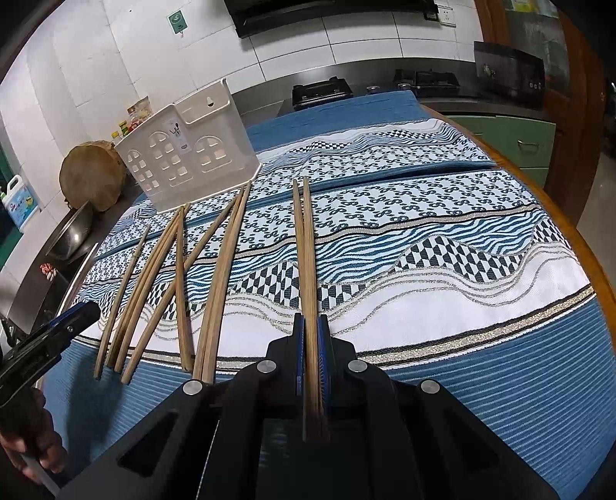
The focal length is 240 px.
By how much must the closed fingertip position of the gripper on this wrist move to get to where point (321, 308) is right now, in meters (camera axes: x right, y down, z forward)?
(0.008, -0.007, 0.019)

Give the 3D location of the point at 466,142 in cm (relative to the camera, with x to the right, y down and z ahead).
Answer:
(19.9, -14.9, 21.9)

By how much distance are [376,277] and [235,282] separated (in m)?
0.109

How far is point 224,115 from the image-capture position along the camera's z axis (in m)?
0.226

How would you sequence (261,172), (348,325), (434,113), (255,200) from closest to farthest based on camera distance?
(348,325), (255,200), (261,172), (434,113)

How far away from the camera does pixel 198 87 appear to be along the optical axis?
822mm

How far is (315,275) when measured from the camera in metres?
0.168

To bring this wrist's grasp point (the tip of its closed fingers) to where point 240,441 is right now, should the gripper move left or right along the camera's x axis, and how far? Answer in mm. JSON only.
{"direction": "left", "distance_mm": 18}

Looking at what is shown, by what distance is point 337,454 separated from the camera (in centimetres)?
8.7

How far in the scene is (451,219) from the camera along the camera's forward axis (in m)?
0.164

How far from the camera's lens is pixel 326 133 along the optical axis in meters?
0.345

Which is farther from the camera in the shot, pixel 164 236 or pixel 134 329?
pixel 164 236

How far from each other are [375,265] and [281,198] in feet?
0.437

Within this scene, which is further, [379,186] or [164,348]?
[379,186]

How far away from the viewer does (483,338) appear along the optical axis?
102 mm

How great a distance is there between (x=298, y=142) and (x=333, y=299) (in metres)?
0.294

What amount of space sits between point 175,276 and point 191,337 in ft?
0.235

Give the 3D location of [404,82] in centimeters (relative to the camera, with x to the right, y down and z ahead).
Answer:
(37.5, -69.1, 65.9)

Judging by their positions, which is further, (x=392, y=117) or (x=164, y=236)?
(x=392, y=117)

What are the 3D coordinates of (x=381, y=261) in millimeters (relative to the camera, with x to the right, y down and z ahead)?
(51, 0, 158)

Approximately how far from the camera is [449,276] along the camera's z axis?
0.132 metres

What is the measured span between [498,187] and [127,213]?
648mm

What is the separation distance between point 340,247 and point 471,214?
116 millimetres

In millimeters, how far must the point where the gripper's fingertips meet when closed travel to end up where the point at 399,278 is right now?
66

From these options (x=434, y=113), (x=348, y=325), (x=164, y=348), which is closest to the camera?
(x=348, y=325)

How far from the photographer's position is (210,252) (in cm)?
22.1

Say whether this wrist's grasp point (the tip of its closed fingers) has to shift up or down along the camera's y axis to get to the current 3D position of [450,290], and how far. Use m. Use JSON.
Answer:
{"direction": "up", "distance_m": 0.018}
